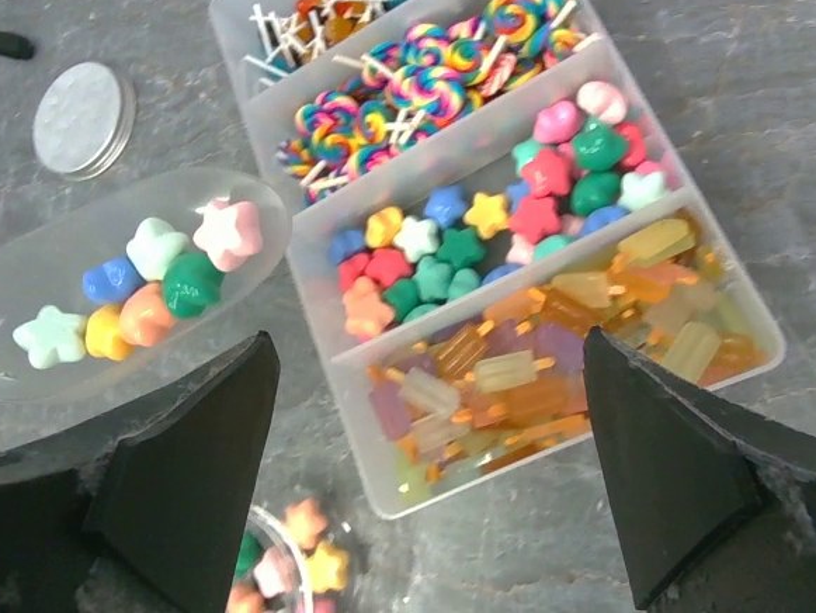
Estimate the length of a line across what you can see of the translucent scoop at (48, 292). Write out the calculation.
Physical span ~ 6.3 cm
Opposite edges: (22, 236), (96, 391)
Span in pixels = sqrt((96 - 22)**2 + (391 - 236)**2) = 172 px
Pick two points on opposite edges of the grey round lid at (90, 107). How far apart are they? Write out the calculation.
Physical span ~ 8.1 cm
Opposite edges: (58, 172), (110, 67)
Span in pixels = sqrt((110 - 58)**2 + (172 - 67)**2) = 117 px
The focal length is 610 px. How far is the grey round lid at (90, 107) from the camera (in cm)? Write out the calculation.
Distance = focal length * physical span / span in pixels = 610 * 8.1 / 117 = 42.2 cm
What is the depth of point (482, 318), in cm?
27.7
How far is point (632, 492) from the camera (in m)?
0.111
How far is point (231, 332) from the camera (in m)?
0.359
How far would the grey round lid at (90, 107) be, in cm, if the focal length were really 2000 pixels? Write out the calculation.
Distance = focal length * physical span / span in pixels = 2000 * 8.1 / 117 = 138.5 cm
